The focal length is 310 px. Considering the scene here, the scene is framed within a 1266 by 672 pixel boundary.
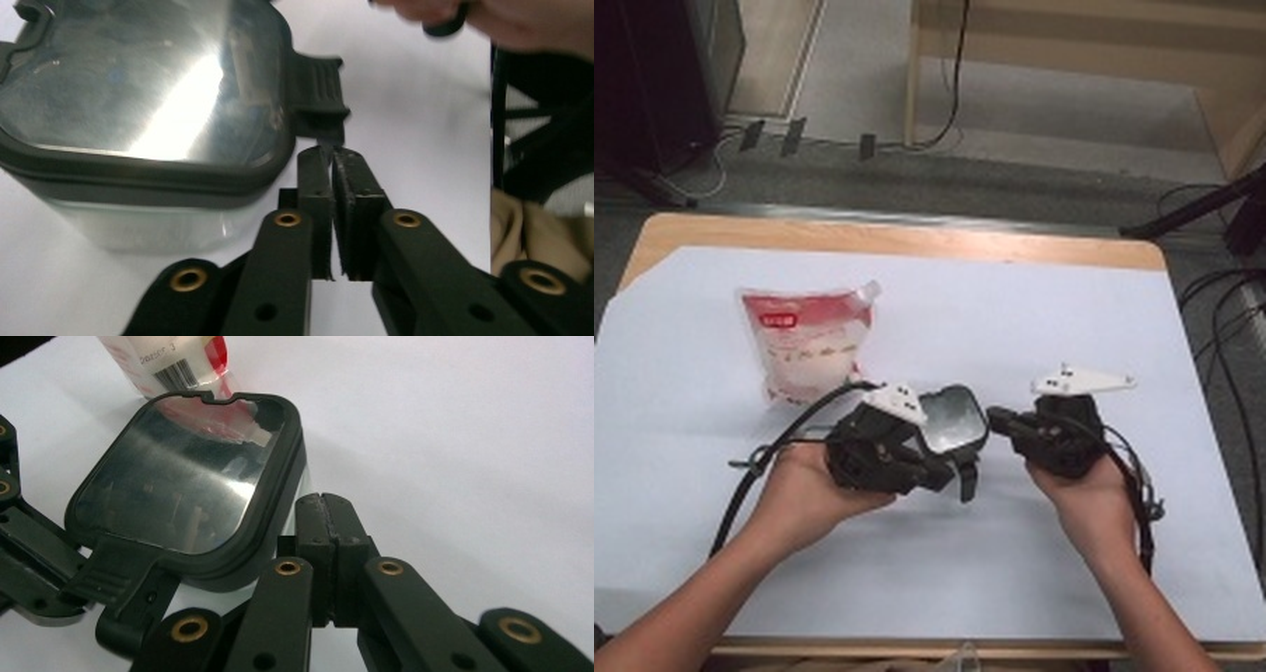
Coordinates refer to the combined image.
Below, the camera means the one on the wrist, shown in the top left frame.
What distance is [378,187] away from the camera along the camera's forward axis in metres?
0.083

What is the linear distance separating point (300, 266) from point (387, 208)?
0.032 metres

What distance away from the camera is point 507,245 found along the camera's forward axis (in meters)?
0.249

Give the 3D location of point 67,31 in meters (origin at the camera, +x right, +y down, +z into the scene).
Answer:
(-0.062, -0.037, 0.081)

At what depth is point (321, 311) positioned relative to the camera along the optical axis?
151mm

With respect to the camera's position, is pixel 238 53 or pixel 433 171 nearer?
pixel 238 53

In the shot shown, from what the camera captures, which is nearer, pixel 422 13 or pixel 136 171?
pixel 136 171

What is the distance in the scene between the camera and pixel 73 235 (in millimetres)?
134

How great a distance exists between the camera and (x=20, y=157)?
0.211 ft

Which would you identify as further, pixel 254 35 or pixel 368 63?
pixel 368 63

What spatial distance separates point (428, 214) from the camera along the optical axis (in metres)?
0.198

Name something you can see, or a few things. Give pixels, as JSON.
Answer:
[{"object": "dark-rimmed see-through lid", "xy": [139, 90]}]

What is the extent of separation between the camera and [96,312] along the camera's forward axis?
12.5 centimetres

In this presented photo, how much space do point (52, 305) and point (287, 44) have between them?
138 millimetres

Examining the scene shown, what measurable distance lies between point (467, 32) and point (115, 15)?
12.79 inches

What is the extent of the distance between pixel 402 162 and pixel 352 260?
5.62 inches

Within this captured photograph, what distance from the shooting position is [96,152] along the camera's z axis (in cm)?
6.9

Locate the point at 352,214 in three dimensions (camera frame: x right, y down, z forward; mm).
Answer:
(14, 12, 79)
